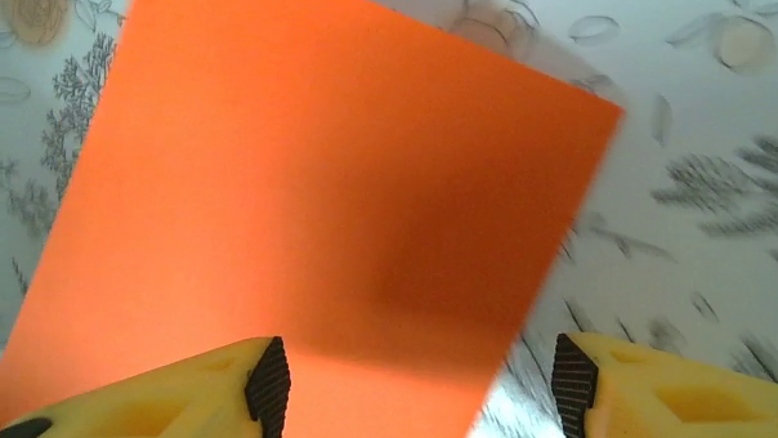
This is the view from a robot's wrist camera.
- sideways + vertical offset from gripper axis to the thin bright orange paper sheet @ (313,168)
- 2.2 cm left and 2.8 cm up
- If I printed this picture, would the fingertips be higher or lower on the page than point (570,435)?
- higher
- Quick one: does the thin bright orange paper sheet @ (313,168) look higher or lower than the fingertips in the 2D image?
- higher
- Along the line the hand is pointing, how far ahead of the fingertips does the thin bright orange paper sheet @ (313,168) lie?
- 2.5 cm
